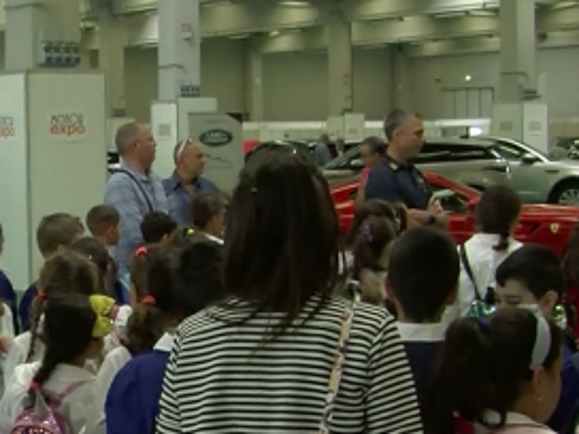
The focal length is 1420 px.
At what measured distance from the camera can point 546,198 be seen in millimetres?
24202

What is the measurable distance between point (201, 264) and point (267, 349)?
1.08m

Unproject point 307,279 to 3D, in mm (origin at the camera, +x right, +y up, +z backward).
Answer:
(38, -130, -2956)

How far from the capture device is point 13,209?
14710 mm

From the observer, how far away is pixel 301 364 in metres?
2.89

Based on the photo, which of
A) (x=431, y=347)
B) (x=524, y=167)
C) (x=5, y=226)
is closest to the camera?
(x=431, y=347)

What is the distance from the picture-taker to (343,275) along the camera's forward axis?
10.3 feet

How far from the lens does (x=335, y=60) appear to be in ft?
128

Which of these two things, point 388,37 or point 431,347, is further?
point 388,37

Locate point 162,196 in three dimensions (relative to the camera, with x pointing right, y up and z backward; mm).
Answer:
(-846, 136, -9615)

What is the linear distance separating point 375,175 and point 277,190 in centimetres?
579

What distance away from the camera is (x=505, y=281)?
16.4ft

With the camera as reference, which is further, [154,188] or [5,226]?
[5,226]

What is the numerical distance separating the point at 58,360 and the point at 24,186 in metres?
10.1

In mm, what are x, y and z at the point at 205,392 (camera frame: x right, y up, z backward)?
(-174, -364, -2971)

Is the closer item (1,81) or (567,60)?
(1,81)

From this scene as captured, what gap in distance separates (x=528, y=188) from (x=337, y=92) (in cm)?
1369

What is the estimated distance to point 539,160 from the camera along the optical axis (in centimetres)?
2467

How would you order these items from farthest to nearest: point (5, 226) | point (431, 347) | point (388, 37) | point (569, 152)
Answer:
point (388, 37) → point (569, 152) → point (5, 226) → point (431, 347)

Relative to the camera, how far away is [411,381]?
2.92 meters

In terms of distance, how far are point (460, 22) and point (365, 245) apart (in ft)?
125

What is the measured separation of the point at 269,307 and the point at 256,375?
14 centimetres

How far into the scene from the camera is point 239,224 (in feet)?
9.94
